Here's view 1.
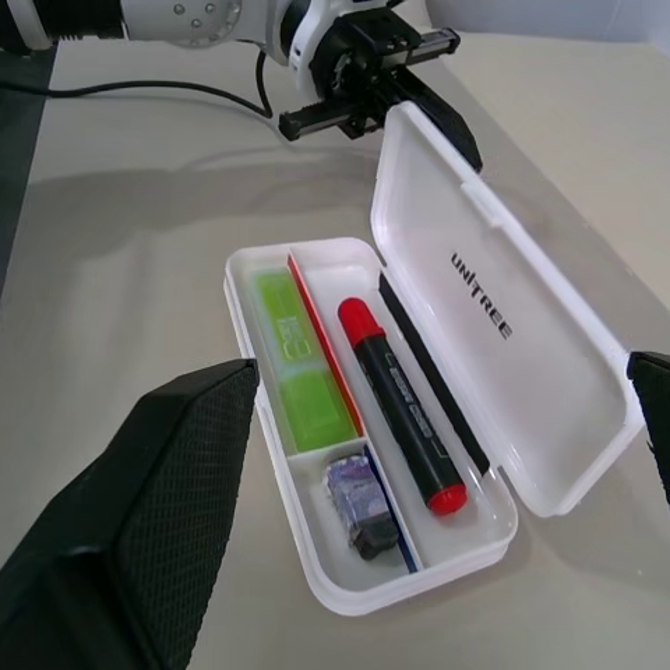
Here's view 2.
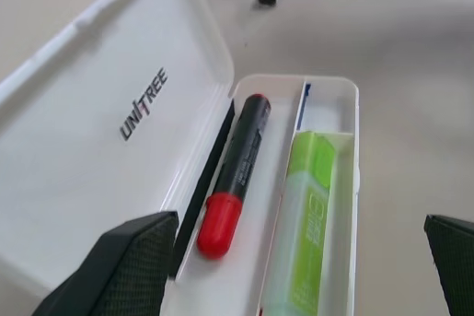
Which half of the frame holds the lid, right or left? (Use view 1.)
right
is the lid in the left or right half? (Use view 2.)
left
